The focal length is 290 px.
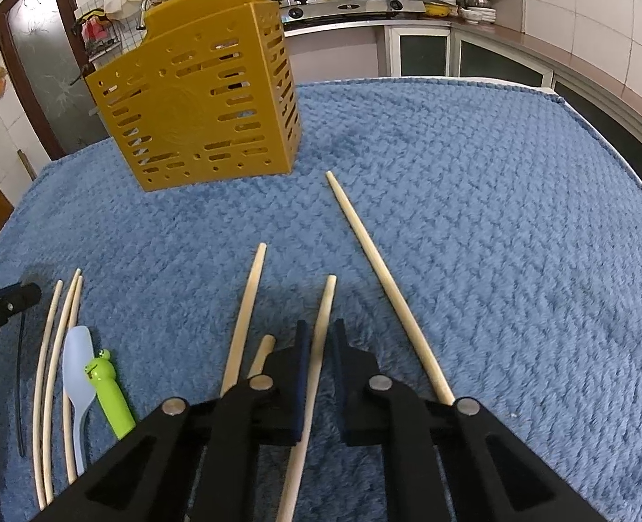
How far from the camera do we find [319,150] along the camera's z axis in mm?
226

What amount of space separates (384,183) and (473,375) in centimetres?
13.6

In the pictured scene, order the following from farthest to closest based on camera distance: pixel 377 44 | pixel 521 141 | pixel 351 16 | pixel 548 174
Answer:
pixel 377 44 → pixel 351 16 → pixel 521 141 → pixel 548 174

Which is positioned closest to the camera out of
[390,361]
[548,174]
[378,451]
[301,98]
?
[378,451]

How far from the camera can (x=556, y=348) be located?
10.4 centimetres

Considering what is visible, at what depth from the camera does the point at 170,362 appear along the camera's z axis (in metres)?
0.131

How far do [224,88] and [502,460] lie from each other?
223 millimetres

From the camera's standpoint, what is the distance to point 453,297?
0.438 ft

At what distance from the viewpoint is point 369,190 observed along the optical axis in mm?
189

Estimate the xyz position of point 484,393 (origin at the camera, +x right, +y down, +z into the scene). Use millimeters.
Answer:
(73, 59, 102)

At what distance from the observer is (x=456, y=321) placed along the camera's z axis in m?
0.126

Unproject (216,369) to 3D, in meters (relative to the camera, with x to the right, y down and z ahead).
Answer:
(-0.051, 0.054, 0.127)

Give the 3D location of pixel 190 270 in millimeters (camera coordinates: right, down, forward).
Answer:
(-82, 6, 168)

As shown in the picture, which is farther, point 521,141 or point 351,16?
point 351,16

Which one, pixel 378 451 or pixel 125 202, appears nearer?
pixel 378 451

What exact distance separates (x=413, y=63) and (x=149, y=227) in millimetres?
1235

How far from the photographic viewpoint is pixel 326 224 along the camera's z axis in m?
0.174

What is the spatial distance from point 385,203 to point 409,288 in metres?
0.064

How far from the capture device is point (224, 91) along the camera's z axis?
0.522ft

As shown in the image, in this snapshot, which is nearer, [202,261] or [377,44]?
[202,261]

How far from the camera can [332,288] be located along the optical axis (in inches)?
5.73

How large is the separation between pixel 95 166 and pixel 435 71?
1.306m

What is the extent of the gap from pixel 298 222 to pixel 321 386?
0.332 feet
